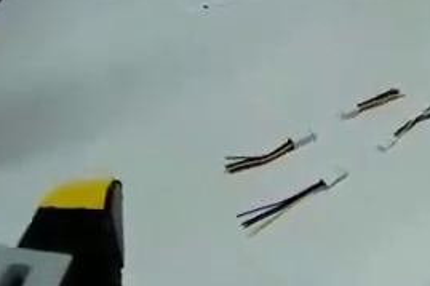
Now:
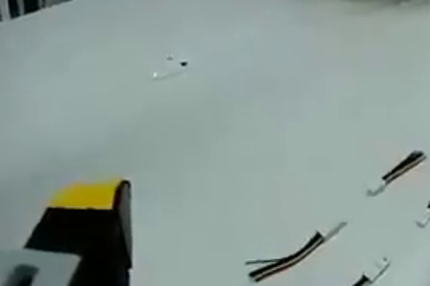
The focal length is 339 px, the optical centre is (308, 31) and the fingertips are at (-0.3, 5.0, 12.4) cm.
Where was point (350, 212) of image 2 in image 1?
[320, 127]
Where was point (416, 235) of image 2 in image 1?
[376, 156]
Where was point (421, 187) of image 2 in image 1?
[391, 118]
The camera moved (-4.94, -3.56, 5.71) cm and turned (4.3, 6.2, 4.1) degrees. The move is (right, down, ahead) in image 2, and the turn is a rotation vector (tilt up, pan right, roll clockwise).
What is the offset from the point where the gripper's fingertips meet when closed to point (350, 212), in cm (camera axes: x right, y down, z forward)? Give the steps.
In image 1: (320, 127)
Lens distortion: large, but it has little effect on this depth
Corrected for the turn = (320, 127) rotated by (-4.3, -6.2, -4.1) degrees = (291, 155)
Disparity in x = 291 - 350 = -59 px
Pixels from centre = 291 - 308 = -17 px
Depth = (focal length * move right - pixels from centre * move ahead) / disparity = (339 * (-4.94) - (-17) * 5.71) / (-59) = (-1674.66 - (-97.07)) / (-59) = -1577.59 / (-59) = 26.7 cm
Right of the camera: about 3.6 cm
Down from the camera: about 16.1 cm
Offset = (right, down, depth) - fingertips = (3.6, 16.1, 26.7) - (-0.3, 5.0, 12.4) = (3.9, 11.1, 14.3) cm
Is that point where the fingertips would close? no
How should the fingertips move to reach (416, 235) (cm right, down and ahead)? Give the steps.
In image 1: (376, 156)
Lens distortion: too large to triangulate
Estimated depth: about 23.5 cm
Right of the camera: about 9.0 cm
Down from the camera: about 17.1 cm
Offset = (right, down, depth) - fingertips = (9.0, 17.1, 23.5) - (-0.3, 5.0, 12.4) = (9.3, 12.1, 11.1) cm
Is that point where the fingertips would close? no
